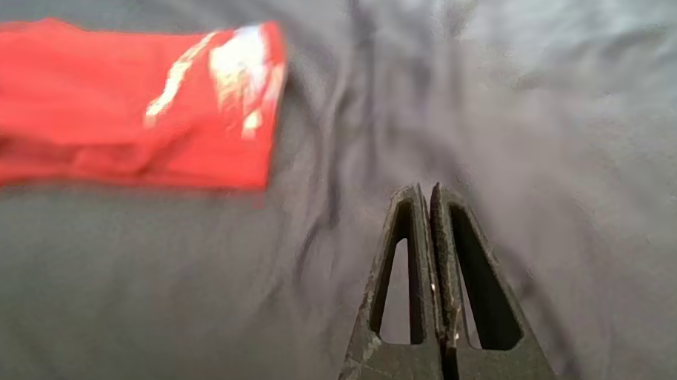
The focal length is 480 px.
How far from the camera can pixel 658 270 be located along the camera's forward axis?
11.92 inches

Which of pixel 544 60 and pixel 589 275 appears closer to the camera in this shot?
pixel 589 275

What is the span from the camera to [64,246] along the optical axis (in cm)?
37.8

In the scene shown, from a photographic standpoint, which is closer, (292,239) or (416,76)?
(292,239)

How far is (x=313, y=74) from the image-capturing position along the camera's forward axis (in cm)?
45.2

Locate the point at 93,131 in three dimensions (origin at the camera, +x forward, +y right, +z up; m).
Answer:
(0.370, -0.178, 0.042)

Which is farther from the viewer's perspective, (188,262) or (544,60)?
(544,60)

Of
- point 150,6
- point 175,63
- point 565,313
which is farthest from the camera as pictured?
point 150,6

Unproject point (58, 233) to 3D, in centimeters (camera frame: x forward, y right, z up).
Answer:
(38.1, -21.1, -3.4)

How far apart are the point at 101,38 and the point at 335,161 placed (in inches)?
9.12

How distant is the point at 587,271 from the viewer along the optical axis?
308mm

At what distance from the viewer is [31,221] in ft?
1.270

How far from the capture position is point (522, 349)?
82 mm

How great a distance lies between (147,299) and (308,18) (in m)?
0.348

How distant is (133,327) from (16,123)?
17.5 cm

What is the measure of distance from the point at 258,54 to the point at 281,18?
160 mm

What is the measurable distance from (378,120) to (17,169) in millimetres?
285

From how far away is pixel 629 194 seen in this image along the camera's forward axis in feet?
1.123

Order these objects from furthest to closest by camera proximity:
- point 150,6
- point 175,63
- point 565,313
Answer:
1. point 150,6
2. point 175,63
3. point 565,313

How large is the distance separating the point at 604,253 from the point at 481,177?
10.2 cm

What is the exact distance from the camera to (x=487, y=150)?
1.246 ft

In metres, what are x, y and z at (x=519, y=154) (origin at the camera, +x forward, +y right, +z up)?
(0.376, 0.145, 0.029)

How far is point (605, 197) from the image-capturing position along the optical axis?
1.121 ft
